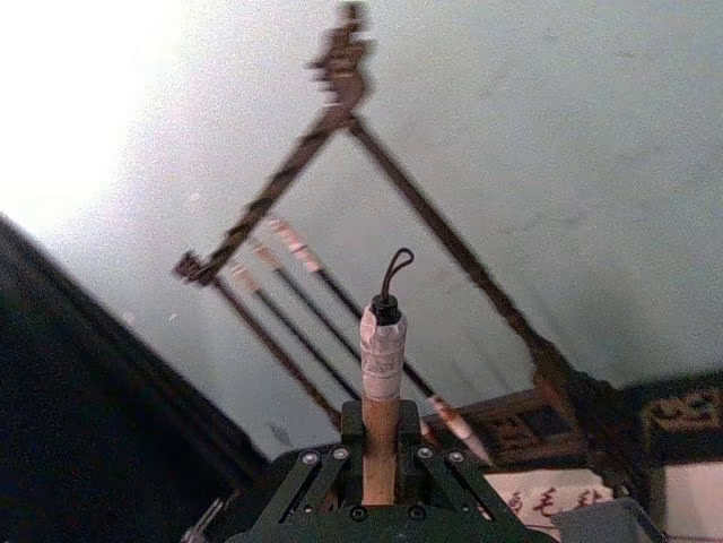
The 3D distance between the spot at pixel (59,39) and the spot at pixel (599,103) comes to 63 cm.
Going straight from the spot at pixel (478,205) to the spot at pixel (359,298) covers 21 cm.
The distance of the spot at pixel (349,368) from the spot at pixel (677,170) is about 46 cm.
